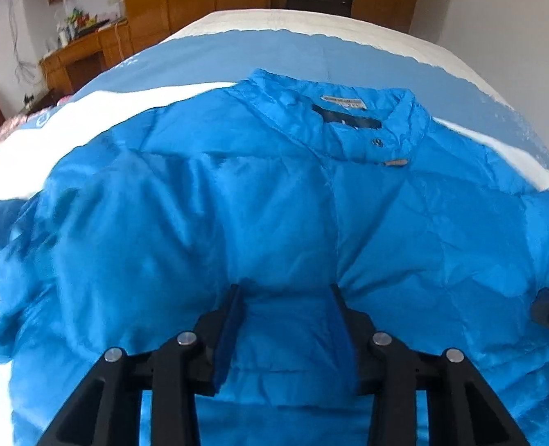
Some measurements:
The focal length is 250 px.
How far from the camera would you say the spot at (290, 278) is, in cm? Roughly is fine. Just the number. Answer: 12
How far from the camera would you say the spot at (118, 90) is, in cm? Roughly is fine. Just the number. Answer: 27
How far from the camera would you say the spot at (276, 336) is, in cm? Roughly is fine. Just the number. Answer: 10
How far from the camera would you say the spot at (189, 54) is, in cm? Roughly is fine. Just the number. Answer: 34
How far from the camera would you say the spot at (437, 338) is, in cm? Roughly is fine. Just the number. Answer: 10
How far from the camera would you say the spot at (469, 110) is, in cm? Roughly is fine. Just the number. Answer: 31
